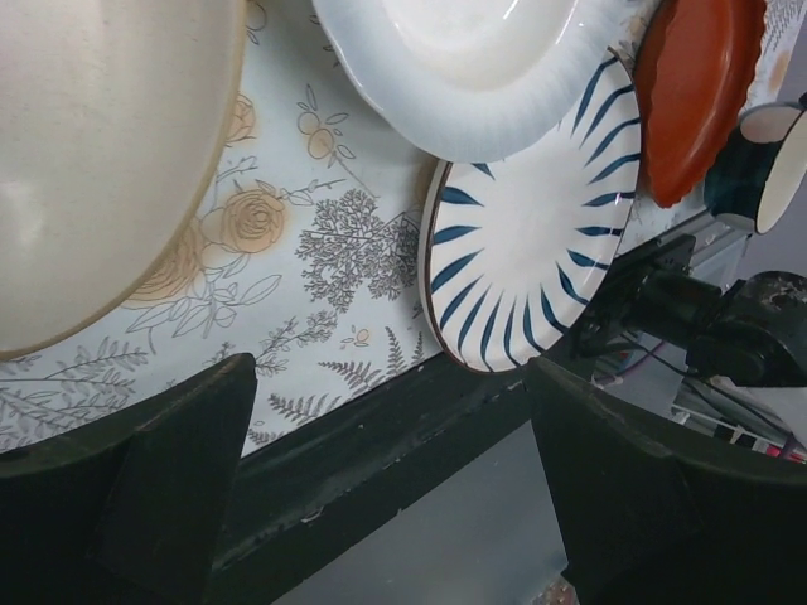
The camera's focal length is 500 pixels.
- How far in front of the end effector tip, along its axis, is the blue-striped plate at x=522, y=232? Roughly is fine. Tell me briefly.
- 15 cm or so.
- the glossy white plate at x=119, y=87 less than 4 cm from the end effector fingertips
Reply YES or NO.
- NO.
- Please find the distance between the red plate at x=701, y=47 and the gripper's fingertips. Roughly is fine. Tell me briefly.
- It measures 39 cm.
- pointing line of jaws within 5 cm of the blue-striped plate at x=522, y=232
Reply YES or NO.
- NO.
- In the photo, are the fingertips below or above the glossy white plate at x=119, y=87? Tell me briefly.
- In the photo, the fingertips are below the glossy white plate at x=119, y=87.
